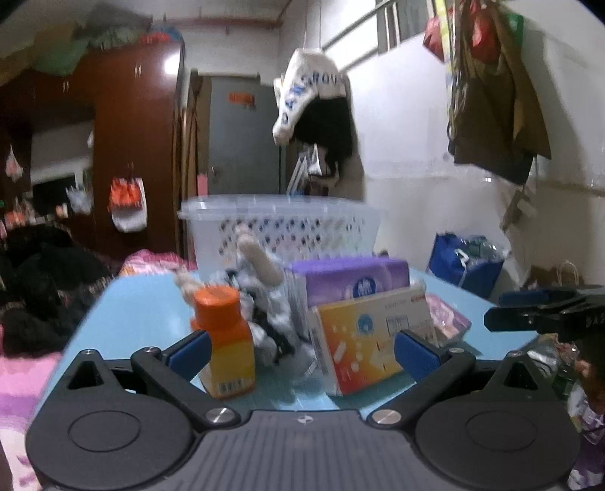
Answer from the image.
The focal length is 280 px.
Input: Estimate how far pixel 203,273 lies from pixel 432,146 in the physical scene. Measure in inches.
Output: A string stretched from pixel 432,146 to pixel 203,273 would measure 40.8 inches.
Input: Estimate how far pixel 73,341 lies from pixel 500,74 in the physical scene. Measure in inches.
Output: A string stretched from pixel 500,74 to pixel 73,341 would measure 39.2 inches.
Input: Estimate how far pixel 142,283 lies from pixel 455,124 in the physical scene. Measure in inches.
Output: A string stretched from pixel 455,124 to pixel 142,283 would measure 30.7 inches.
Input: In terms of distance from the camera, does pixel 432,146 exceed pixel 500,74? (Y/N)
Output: Y.
